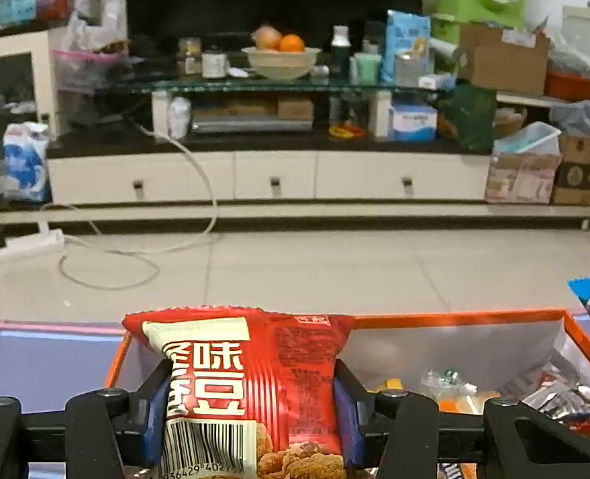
1. What's the depth to point (x=222, y=136)?
Roughly 1.48 metres.
2. From where this photo was taken, how far away is point (x=574, y=141)?
Roughly 1.50 metres.
3. Give the depth of point (x=206, y=170) relative to the camera.
Roughly 1.45 metres.
4. dist point (x=83, y=91) to point (x=574, y=141)?
Roughly 1.64 metres.
